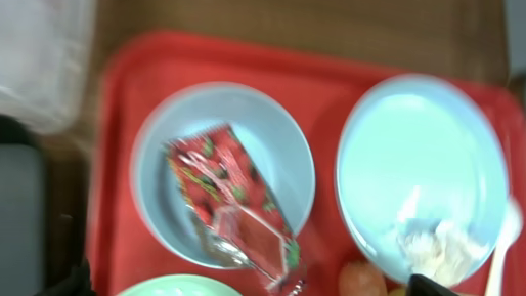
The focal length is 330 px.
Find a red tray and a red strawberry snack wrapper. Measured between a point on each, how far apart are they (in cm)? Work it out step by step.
Red tray: pixel (169, 60), depth ≈ 26.1 cm
Red strawberry snack wrapper: pixel (225, 192), depth ≈ 23.6 cm
Difference in the image plane ≈ 11.2 cm
Depth difference = 26.1 - 23.6 = 2.5 cm
Distance = √(difference in the image plane² + depth difference²) = √(11.2² + 2.5²) = 11.5 cm
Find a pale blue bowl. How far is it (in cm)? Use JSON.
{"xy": [419, 138], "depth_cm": 31.4}
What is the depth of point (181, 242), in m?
0.220
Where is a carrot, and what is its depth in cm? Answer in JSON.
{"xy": [362, 285], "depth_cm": 24.9}
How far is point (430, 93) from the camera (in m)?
0.309
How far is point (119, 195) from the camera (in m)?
0.241
